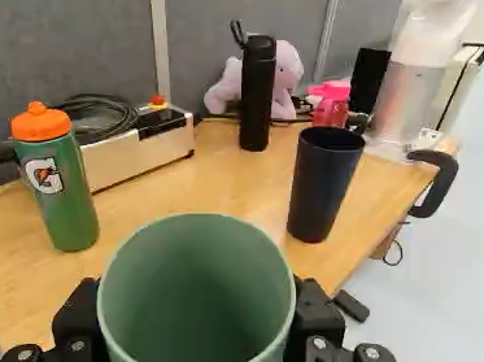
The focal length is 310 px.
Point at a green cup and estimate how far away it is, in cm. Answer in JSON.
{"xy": [196, 296], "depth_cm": 17.7}
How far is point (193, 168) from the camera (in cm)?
69.4
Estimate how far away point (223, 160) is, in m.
0.72
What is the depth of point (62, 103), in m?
0.65
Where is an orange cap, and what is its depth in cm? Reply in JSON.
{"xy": [40, 123], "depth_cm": 36.6}
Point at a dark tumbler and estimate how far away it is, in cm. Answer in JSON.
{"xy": [328, 151], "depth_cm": 39.8}
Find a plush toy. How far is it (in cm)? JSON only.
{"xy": [225, 91], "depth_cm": 91.0}
